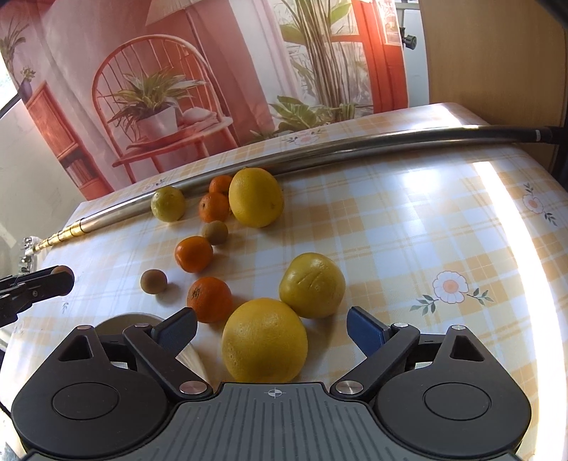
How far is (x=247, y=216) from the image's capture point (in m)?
0.252

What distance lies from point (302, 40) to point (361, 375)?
68.9 cm

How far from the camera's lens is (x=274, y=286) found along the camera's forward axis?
227mm

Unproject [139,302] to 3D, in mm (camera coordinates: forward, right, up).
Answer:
(263, -147, -59)

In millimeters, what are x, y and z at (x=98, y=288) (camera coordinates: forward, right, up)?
(300, -234, -54)

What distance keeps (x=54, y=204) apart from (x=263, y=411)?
1.468 m

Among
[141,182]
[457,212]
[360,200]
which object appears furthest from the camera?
[141,182]

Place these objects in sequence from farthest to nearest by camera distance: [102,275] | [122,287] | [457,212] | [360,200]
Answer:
[102,275], [122,287], [360,200], [457,212]

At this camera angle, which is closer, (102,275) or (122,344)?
(122,344)

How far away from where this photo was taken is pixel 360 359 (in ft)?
0.538

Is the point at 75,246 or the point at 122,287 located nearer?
the point at 122,287

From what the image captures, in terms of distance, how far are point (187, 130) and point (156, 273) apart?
606 millimetres

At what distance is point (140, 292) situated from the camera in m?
0.272

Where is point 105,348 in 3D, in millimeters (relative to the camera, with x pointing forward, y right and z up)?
(75, -59, -35)

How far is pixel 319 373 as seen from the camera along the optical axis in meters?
0.167

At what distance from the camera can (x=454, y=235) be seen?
0.654 feet

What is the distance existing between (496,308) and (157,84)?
83.2 cm

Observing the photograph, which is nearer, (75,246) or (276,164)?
(276,164)

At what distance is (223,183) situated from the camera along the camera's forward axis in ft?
1.017

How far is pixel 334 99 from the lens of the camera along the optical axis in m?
0.605

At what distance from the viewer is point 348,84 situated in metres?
0.563

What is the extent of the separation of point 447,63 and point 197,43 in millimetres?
579

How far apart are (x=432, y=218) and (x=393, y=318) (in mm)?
111
